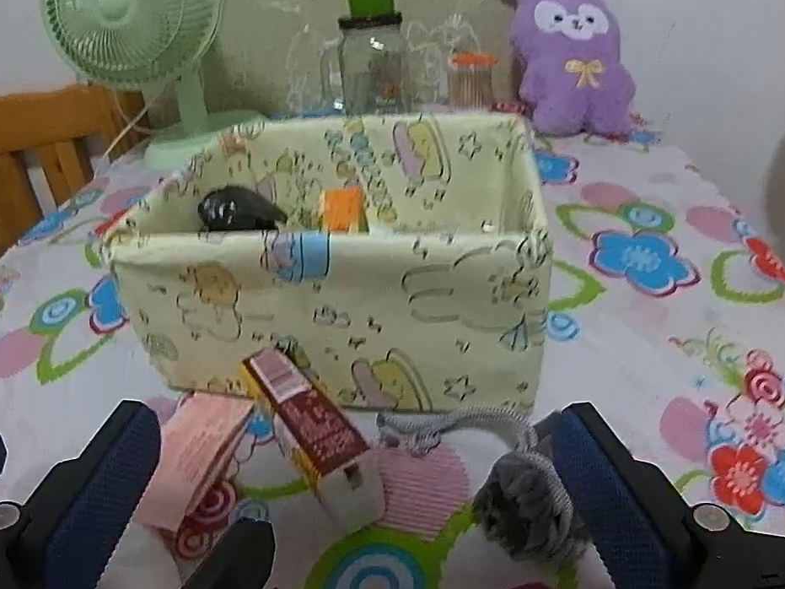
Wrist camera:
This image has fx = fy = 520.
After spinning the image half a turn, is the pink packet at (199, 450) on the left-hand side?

no

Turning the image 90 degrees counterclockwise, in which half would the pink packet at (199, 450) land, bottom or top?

bottom

